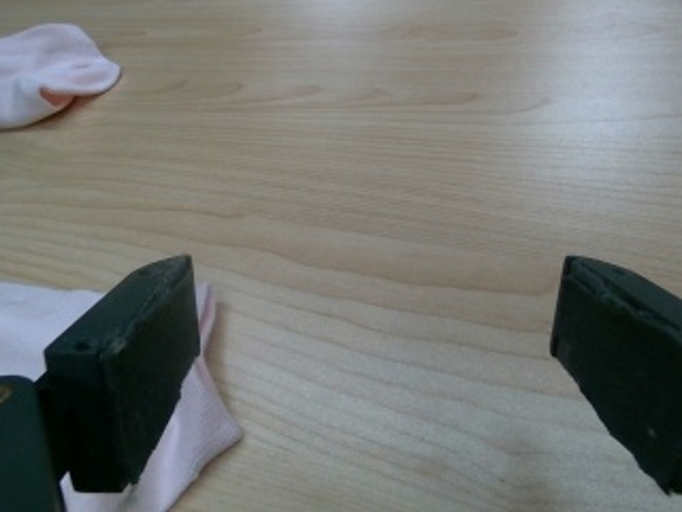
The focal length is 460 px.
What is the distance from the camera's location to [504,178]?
0.624 ft

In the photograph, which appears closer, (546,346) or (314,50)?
(546,346)

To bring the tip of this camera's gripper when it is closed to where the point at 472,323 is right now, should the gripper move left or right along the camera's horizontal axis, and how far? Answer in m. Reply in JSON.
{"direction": "right", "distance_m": 0.035}

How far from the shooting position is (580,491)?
0.120 meters

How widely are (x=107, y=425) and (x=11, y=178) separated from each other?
255mm

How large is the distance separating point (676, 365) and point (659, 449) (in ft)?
0.047

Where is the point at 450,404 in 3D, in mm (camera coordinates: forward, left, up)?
(140, -33, -45)

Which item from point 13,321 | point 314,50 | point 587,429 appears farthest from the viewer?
point 314,50

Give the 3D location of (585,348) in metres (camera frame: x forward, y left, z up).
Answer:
(0.086, -0.045, -0.017)

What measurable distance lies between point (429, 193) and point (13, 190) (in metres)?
0.223

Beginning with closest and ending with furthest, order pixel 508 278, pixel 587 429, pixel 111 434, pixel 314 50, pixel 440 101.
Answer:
pixel 111 434, pixel 587 429, pixel 508 278, pixel 440 101, pixel 314 50

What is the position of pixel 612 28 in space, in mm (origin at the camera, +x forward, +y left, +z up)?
(239, -141, 118)

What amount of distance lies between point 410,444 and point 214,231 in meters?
0.120

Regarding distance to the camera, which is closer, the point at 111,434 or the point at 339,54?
the point at 111,434

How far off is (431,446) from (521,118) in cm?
15.1

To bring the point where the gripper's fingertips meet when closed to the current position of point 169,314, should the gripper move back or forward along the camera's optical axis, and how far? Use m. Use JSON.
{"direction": "back", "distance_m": 0.030}

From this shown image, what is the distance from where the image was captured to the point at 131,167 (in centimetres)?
24.2

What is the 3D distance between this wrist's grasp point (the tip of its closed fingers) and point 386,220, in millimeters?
79

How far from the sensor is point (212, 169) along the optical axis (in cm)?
22.8

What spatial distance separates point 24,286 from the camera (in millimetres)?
203

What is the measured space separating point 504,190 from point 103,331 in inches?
6.29

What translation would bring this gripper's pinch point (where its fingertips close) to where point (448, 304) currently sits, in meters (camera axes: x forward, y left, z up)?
(0.048, -0.029, -0.010)

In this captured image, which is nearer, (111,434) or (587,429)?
(111,434)

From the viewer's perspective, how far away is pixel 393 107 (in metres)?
0.232

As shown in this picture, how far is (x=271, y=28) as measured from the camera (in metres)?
0.308

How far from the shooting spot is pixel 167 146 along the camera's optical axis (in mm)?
248

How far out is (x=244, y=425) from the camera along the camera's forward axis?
0.482 feet
